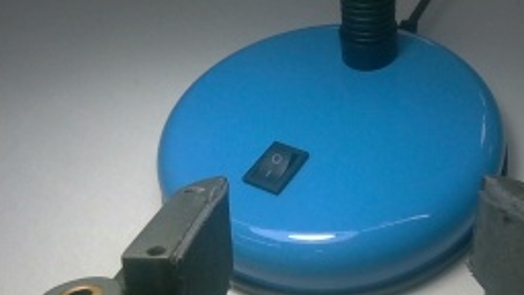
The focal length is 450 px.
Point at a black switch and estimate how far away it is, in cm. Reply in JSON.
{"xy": [277, 164], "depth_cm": 15.8}
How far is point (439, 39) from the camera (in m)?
0.24
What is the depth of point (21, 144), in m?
0.22
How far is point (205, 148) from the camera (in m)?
0.17
